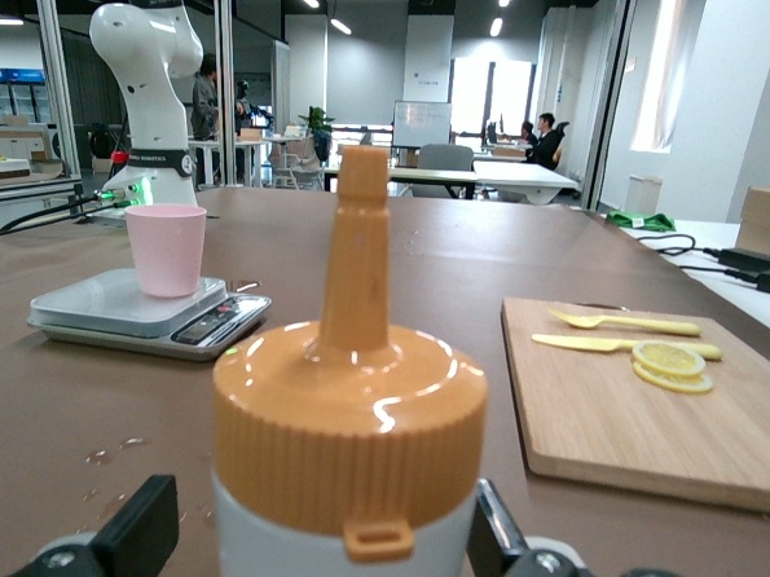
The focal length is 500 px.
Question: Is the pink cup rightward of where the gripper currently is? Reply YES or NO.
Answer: NO

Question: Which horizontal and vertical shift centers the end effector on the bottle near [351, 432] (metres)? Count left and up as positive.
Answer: [-0.01, +0.05]

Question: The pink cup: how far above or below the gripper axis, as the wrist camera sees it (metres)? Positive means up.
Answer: +0.08

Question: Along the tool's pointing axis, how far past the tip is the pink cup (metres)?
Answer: 0.32

